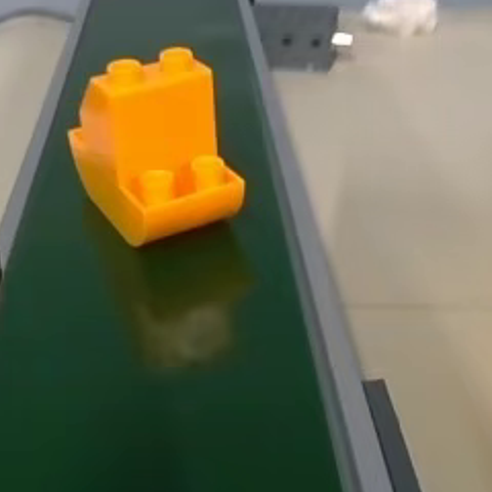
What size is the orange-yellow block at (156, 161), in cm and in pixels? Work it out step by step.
Physical span ≈ 5.0 cm
Endpoints: (126, 59), (177, 232)
Span in pixels = sqrt((177 - 126)^2 + (232 - 59)^2) = 180 px
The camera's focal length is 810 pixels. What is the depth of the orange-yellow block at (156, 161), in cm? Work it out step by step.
Depth = focal length * physical span / span in pixels = 810 * 5.0 / 180 = 22.5 cm
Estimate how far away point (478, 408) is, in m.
0.256
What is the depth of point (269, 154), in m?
0.270
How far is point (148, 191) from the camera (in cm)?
22.0
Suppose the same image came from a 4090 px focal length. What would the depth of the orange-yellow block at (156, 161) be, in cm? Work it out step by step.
Depth = focal length * physical span / span in pixels = 4090 * 5.0 / 180 = 113.6 cm
